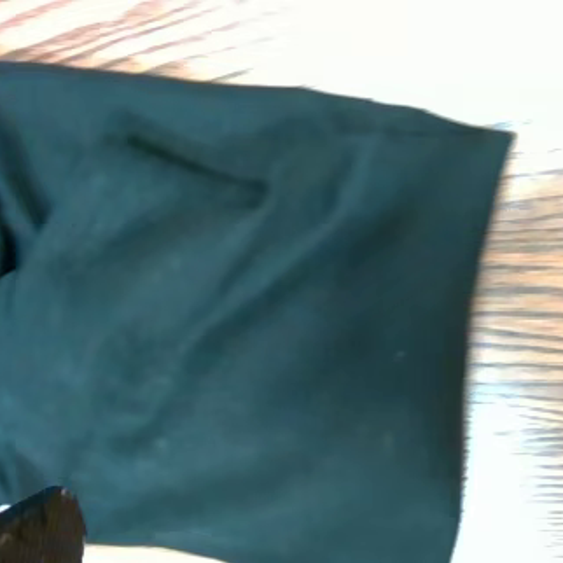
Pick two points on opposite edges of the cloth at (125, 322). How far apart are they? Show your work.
Actual size ≈ 21.6 cm
Opposite edges: (98, 542), (156, 77)
Size in the image = √((156 − 98)² + (542 − 77)²) = 469 px
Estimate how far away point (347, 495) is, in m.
0.245
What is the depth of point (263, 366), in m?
0.221
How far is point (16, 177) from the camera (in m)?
0.236
